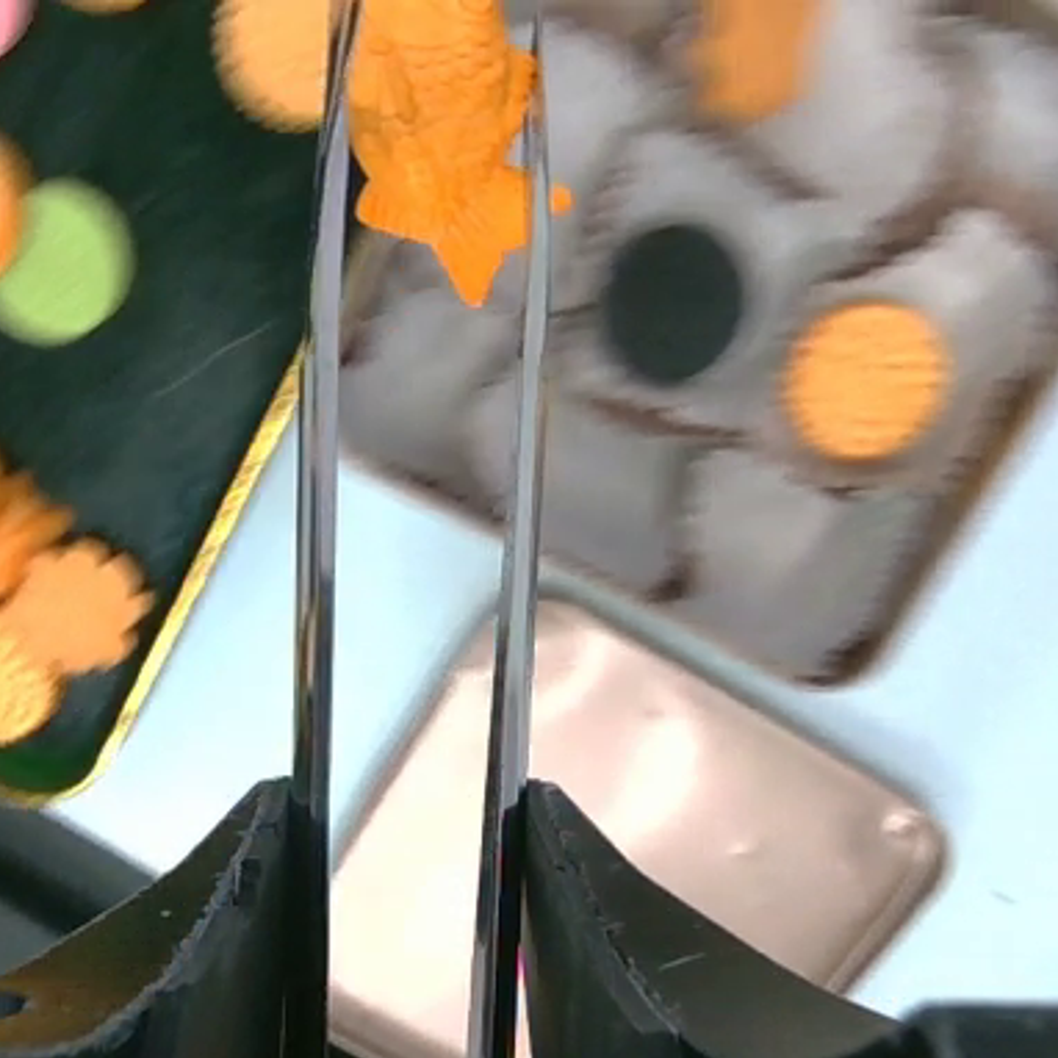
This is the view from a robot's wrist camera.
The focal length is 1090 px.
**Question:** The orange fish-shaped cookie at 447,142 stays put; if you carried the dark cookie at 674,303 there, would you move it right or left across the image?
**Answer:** Left

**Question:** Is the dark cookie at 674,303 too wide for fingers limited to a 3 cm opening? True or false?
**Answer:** True

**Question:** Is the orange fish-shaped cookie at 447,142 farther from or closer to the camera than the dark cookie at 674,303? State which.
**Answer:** Closer

